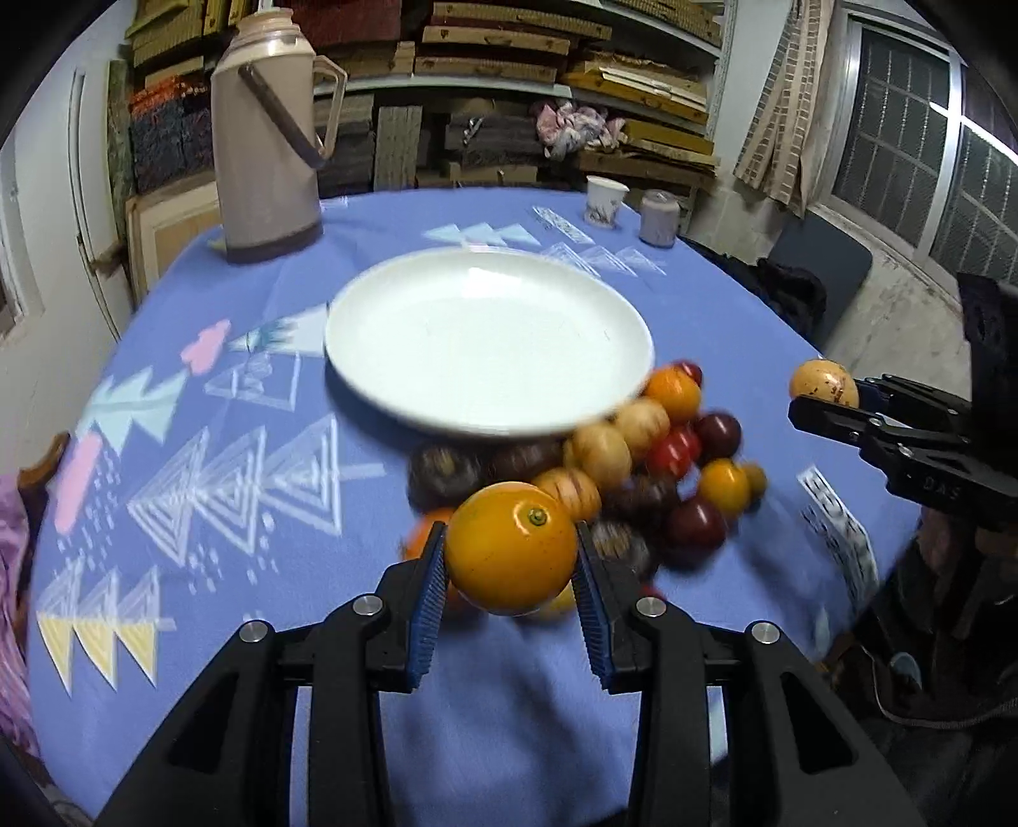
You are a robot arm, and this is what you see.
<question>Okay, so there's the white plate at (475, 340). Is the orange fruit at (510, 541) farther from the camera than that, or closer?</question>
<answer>Closer.</answer>
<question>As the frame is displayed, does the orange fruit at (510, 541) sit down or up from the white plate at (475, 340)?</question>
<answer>Down.</answer>
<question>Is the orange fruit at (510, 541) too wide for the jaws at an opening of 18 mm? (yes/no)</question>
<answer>Yes.</answer>
